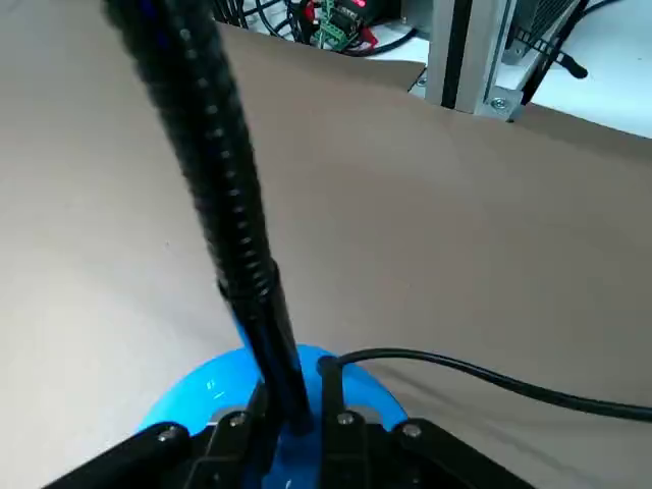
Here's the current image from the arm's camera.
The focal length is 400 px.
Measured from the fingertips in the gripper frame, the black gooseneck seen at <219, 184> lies 0.007 meters left, 0.075 meters up and 0.089 meters back.
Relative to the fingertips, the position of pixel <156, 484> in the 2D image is lower.
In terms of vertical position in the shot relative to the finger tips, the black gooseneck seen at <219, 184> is further up.
